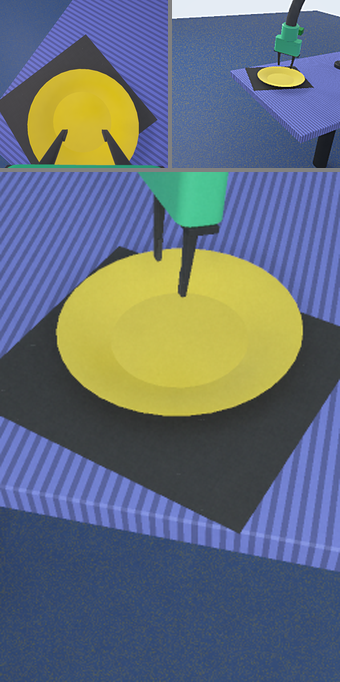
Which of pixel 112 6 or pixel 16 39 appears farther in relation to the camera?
pixel 16 39

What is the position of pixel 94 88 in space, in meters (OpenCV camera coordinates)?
(0.021, 0.009, 0.192)

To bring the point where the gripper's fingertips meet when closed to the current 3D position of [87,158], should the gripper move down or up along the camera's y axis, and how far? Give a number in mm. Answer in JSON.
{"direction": "down", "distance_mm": 77}

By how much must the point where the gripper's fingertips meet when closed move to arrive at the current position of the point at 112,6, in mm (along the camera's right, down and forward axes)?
(65, -244, 85)

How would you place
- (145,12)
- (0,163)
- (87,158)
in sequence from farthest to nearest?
(0,163), (145,12), (87,158)

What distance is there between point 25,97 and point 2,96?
0.184 feet

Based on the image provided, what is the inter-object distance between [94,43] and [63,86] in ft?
0.385

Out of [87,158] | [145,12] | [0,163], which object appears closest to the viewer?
[87,158]

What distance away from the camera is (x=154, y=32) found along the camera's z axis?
0.669ft

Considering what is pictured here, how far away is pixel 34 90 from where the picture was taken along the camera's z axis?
0.211 metres

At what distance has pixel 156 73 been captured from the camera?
0.638 feet

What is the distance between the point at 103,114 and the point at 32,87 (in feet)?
0.540

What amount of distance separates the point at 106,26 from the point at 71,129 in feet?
0.774

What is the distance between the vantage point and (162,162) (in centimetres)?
17.7

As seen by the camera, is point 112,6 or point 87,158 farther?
point 112,6

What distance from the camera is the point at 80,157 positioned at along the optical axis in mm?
182

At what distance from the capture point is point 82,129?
19.0cm

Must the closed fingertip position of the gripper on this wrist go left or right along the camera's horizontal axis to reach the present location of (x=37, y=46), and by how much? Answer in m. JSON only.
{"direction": "left", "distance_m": 0.483}

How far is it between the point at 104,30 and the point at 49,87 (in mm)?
175

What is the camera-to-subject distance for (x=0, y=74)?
38.34 inches

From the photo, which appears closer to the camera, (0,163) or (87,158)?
(87,158)

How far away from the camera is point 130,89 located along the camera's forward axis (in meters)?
0.195

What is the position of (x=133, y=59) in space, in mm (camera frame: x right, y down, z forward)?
(105, -53, 201)

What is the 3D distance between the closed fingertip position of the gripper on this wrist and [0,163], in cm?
127.6

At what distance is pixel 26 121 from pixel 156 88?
0.283 meters

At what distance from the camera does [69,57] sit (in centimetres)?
21.3

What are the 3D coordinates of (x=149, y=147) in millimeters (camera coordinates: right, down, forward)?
(125, 122, 181)
